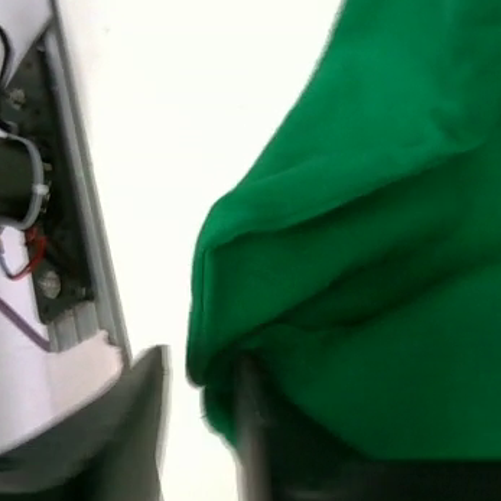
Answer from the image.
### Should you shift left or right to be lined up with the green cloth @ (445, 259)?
right

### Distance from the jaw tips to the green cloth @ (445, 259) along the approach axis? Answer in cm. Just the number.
3.2

